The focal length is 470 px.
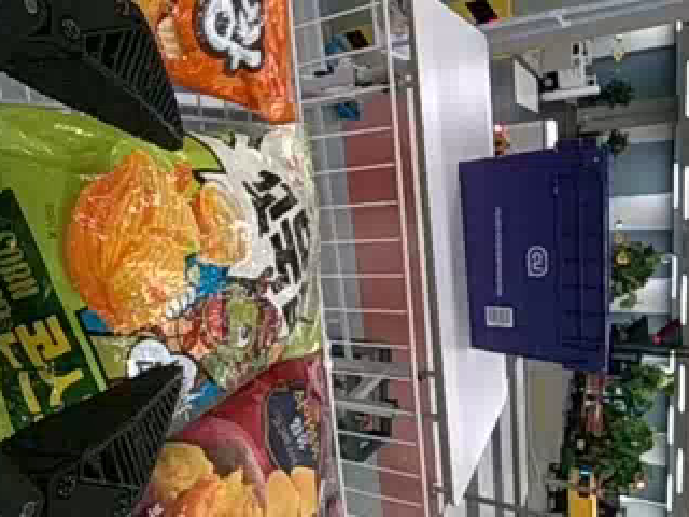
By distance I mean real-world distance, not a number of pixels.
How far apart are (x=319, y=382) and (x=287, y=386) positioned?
0.147 feet

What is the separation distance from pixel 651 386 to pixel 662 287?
5.266 ft

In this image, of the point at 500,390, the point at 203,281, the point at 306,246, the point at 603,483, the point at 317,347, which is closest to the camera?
the point at 203,281

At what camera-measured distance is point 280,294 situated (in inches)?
11.24

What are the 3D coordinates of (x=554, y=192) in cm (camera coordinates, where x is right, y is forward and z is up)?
(47.3, 103.0, 14.8)

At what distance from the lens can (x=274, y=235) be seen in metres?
0.276

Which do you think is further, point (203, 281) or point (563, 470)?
point (563, 470)

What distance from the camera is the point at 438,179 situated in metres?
1.050

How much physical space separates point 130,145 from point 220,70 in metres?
0.087

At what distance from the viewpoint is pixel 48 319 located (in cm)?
17.1

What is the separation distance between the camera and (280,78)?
30.3cm

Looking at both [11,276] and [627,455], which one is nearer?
[11,276]

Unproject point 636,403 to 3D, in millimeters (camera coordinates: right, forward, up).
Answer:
(4724, 7313, -2357)

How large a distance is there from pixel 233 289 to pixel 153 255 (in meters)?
0.054

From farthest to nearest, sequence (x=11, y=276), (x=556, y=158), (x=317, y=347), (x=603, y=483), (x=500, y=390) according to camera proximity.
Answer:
(x=603, y=483)
(x=500, y=390)
(x=556, y=158)
(x=317, y=347)
(x=11, y=276)

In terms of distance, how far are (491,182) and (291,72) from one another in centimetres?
88.5

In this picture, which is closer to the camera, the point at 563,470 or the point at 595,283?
the point at 595,283

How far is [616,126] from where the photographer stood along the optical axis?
8874 millimetres

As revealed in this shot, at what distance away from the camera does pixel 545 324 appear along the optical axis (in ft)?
3.615

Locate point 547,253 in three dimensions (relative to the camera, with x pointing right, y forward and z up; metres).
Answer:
(0.474, 1.066, 0.013)

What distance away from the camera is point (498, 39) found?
1.842m

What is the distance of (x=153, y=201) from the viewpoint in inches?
8.12

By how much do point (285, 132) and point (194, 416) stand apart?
0.187m
